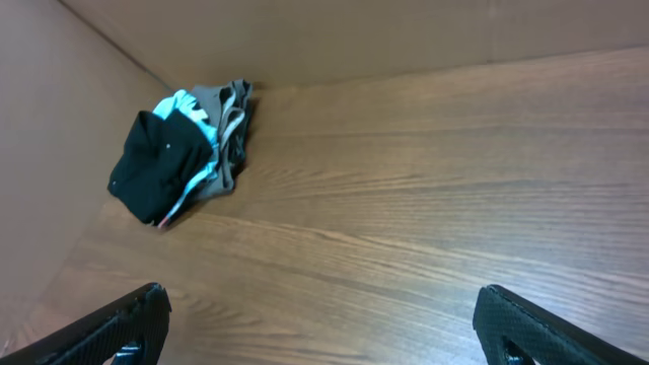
How wide is the black fabric seen at 167,148 from the gripper's point of view?
Answer:
22.1 centimetres
Work out how far the black fabric seen at 167,148 is from the camera's viewpoint.
Answer:
69.3 centimetres
